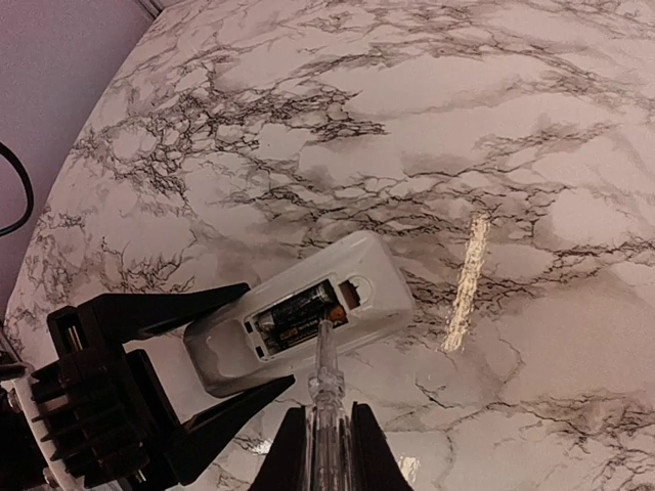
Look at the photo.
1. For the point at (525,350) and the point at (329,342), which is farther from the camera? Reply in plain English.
Of the two, the point at (525,350) and the point at (329,342), the farther is the point at (525,350).
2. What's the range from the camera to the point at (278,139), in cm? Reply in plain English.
The distance from the camera to the point at (278,139) comes out to 31.7 cm.
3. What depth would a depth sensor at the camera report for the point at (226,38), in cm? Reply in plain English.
The point at (226,38) lies at roughly 42.5 cm from the camera.
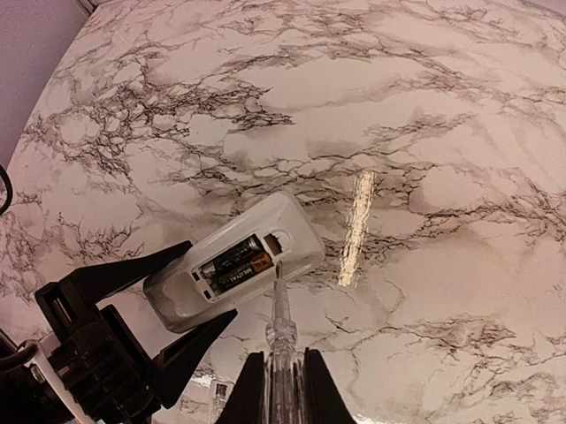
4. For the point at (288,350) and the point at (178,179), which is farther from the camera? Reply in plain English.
Of the two, the point at (288,350) and the point at (178,179), the farther is the point at (178,179).
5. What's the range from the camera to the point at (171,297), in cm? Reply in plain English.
The distance from the camera to the point at (171,297) comes out to 18.9 cm.
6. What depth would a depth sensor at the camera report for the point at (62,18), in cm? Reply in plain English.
The point at (62,18) lies at roughly 51.1 cm from the camera.
